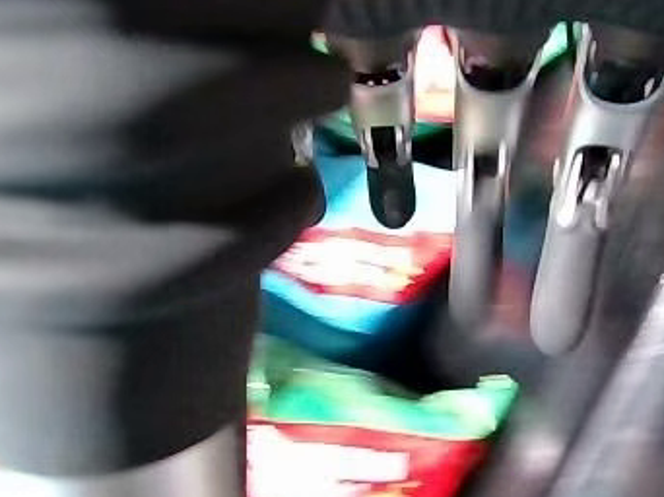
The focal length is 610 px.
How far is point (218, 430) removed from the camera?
0.219 feet

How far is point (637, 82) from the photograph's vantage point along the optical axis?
111mm

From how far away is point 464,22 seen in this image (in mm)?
84

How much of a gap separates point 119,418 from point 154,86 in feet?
0.10

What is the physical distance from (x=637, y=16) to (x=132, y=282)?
0.245ft

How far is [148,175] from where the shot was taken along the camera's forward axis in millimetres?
53

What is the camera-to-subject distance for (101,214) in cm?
5.3

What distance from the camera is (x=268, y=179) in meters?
0.06

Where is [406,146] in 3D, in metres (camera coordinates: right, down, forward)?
(0.019, -0.025, 0.158)

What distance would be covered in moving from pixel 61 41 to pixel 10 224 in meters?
0.01

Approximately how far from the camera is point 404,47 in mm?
134

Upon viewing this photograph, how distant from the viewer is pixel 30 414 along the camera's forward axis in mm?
59

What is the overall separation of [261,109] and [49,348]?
0.03 m

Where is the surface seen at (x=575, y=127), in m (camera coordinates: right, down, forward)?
(0.048, -0.023, 0.123)

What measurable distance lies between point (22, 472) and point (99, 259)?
0.087 ft

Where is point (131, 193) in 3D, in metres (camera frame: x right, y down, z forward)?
(-0.016, -0.004, 0.053)

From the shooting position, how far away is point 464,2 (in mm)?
80

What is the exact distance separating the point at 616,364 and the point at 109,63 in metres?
0.15
